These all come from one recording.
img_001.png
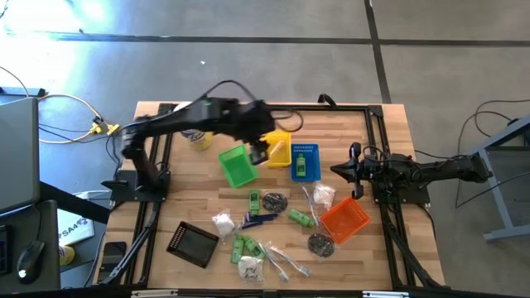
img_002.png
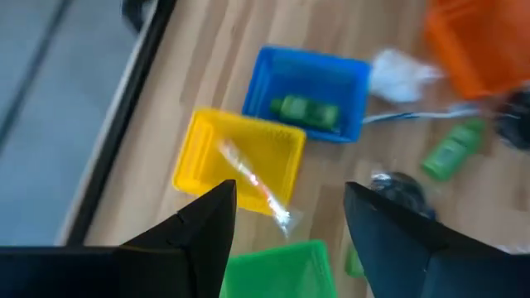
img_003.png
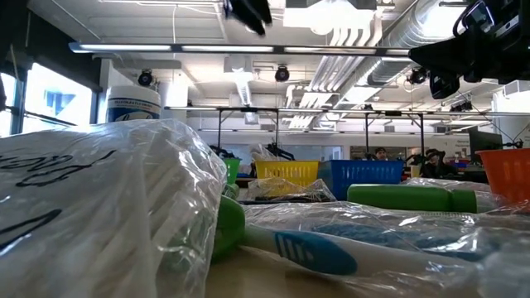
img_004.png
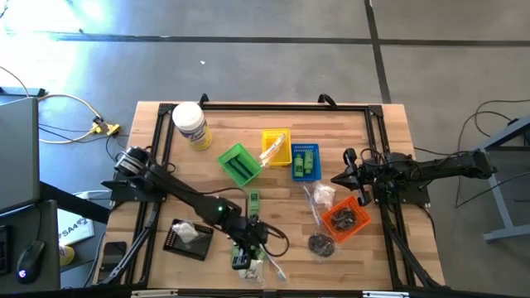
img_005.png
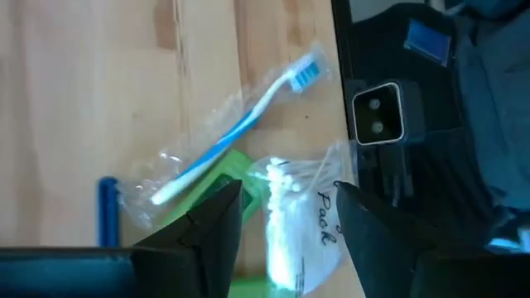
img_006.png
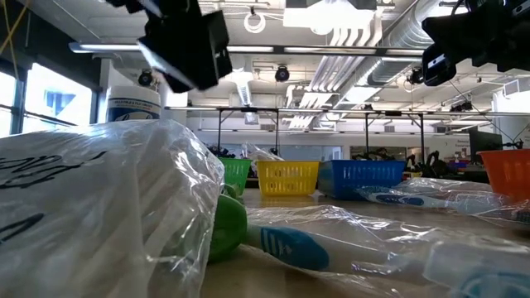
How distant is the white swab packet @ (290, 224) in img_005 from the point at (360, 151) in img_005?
97 mm
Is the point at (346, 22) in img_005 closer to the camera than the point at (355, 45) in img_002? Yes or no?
yes
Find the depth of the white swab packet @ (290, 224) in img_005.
161 mm
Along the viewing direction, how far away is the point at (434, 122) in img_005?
512 mm
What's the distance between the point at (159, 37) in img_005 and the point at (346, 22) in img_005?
170 mm
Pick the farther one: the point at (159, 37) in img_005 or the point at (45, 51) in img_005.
the point at (159, 37) in img_005
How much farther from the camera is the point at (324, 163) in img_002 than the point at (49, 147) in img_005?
254 mm
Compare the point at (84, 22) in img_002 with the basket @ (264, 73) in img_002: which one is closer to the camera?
the basket @ (264, 73) in img_002
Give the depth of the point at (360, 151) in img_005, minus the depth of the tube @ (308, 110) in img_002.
-165 mm
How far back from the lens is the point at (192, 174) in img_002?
377 mm
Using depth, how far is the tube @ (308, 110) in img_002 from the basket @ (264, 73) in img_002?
88 mm
